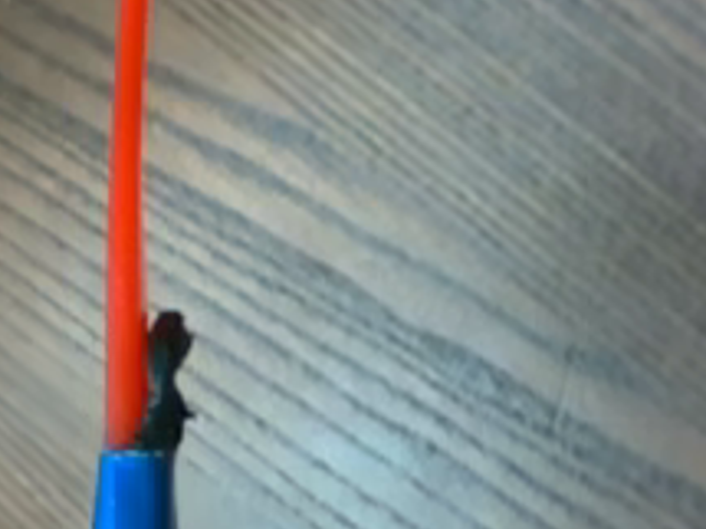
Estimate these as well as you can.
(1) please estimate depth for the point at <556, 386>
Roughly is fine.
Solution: Approx. 9 in.
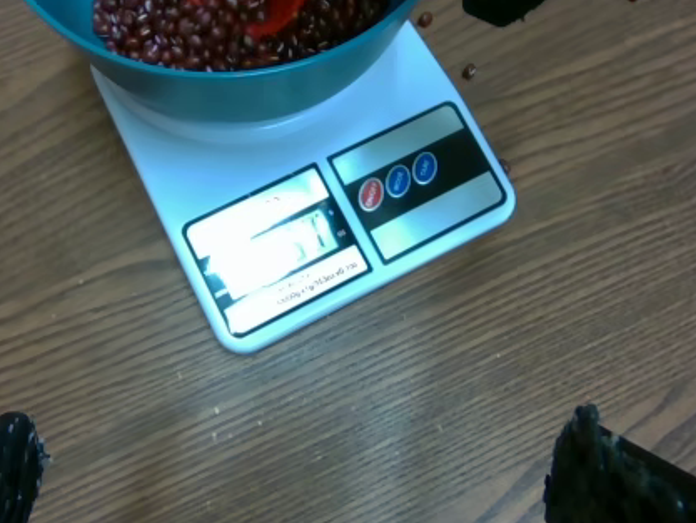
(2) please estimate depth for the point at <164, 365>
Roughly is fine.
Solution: Approx. 9 in.
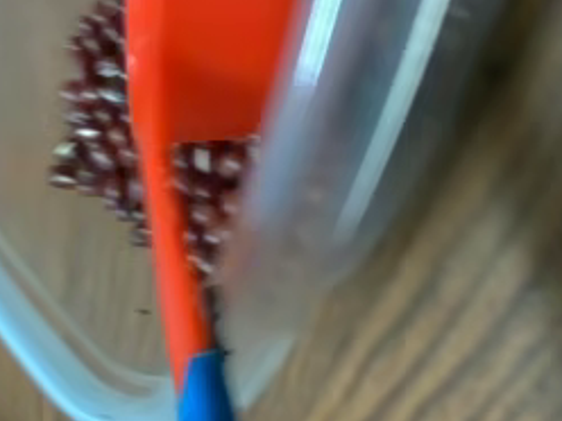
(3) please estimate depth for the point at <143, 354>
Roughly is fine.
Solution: Approx. 10 in.
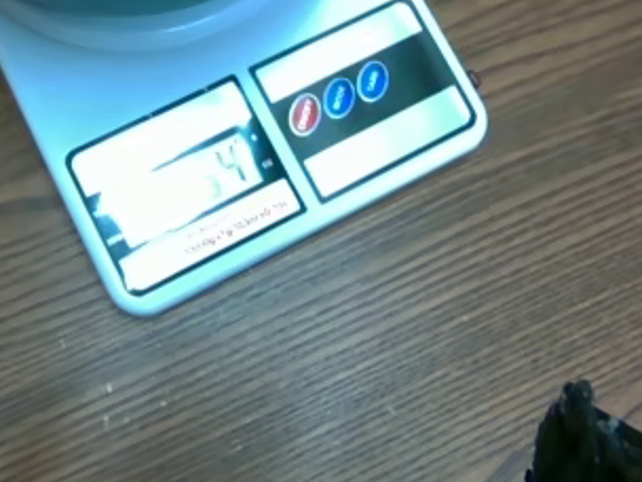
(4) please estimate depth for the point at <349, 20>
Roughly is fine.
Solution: Approx. 10 in.
